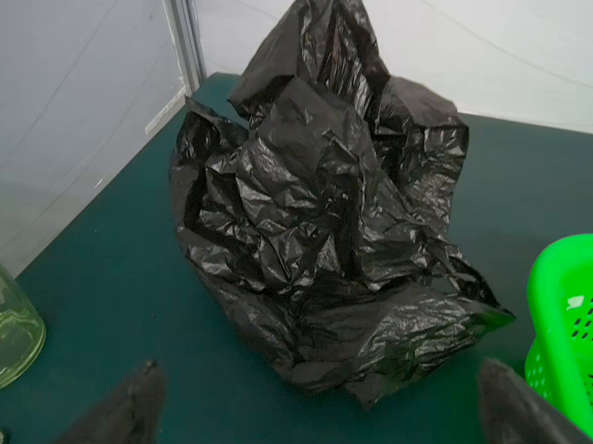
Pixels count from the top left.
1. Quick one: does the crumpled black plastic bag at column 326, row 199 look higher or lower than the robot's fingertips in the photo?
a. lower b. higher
b
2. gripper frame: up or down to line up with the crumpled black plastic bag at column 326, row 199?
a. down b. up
a
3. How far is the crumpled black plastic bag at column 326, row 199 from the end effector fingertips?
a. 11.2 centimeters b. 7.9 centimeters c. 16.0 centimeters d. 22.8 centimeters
c
